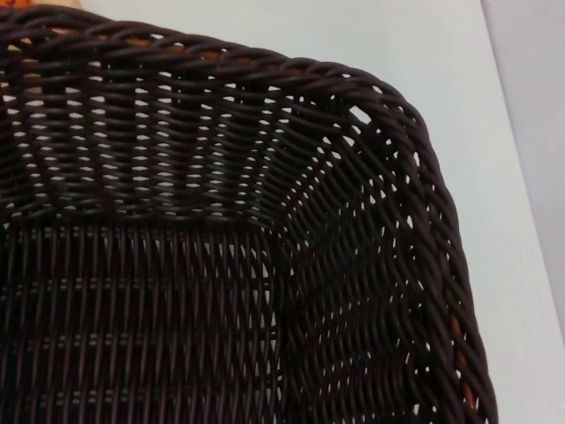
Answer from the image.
### From the camera, how far is the surface at column 314, row 26?
39.2 centimetres

### Work out how far the surface at column 476, row 109 is from the camera's viewpoint.
40.3 centimetres

### Estimate the camera's range to the surface at column 514, row 192.
37.4 centimetres

### I want to know how far the surface at column 485, row 152 is from the camera.
38.5 centimetres

